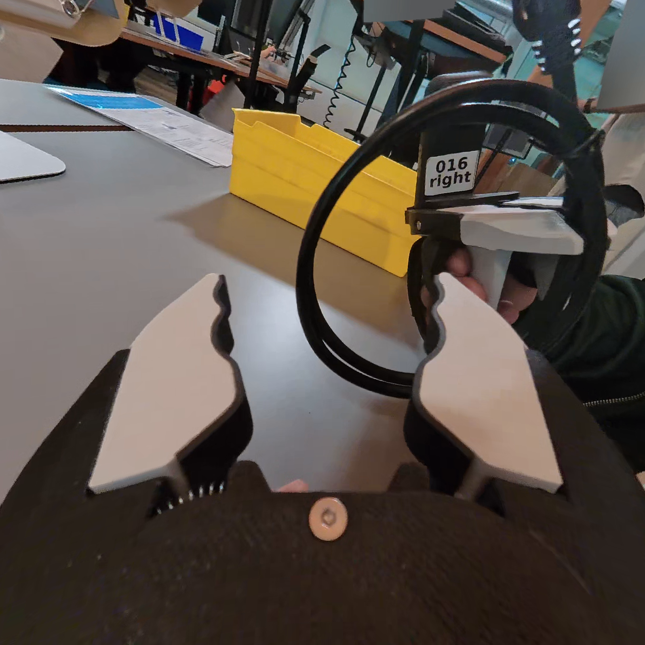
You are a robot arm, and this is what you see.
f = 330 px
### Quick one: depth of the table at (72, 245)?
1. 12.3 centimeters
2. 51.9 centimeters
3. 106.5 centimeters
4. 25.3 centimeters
4.

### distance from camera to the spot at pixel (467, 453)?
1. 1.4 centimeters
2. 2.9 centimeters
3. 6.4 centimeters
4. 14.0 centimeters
3.

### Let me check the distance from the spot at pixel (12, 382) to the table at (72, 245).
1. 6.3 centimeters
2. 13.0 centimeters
2.

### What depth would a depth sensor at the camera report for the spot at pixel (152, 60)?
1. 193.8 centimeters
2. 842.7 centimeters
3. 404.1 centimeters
1.

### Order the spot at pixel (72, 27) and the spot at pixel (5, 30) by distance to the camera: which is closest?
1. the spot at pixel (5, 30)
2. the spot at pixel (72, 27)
2.

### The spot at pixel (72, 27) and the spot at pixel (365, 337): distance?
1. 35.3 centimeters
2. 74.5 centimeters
1.

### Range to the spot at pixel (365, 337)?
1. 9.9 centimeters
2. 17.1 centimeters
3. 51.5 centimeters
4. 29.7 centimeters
4.

